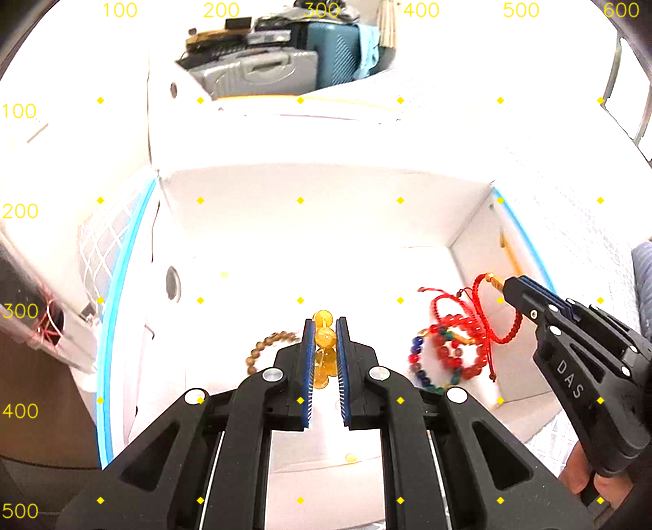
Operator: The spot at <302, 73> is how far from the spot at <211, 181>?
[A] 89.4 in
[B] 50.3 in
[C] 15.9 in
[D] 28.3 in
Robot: [D] 28.3 in
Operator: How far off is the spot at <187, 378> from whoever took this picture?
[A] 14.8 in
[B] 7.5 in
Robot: [B] 7.5 in
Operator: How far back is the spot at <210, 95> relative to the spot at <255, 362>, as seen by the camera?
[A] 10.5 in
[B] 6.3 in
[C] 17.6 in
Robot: [A] 10.5 in
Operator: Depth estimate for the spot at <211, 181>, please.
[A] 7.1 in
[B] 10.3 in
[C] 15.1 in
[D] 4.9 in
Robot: [A] 7.1 in
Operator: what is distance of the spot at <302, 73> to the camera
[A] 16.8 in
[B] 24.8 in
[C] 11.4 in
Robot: [B] 24.8 in
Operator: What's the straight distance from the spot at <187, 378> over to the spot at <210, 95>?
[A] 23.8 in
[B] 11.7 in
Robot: [A] 23.8 in
